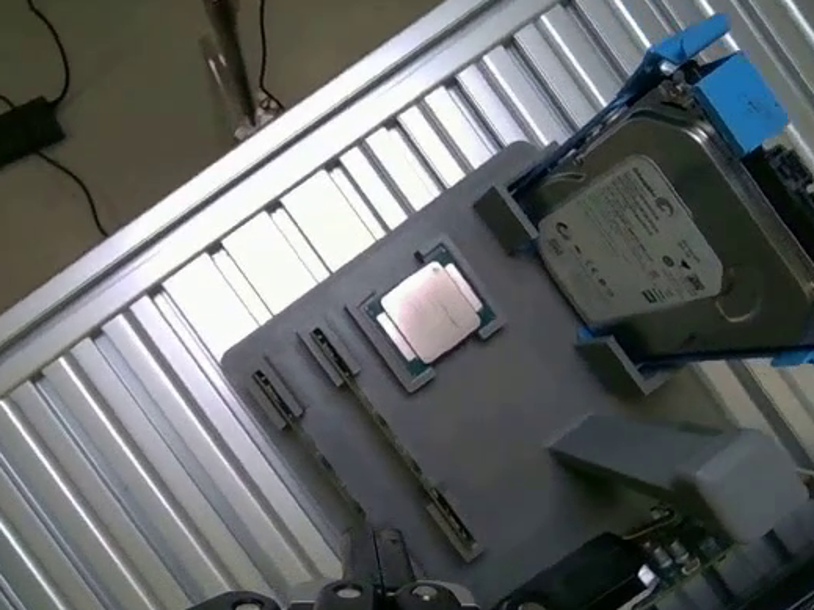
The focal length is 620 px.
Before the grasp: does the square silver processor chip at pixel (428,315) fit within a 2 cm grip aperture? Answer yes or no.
no
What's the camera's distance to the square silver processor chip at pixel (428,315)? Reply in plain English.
From the lens, the square silver processor chip at pixel (428,315) is about 31.8 cm away.
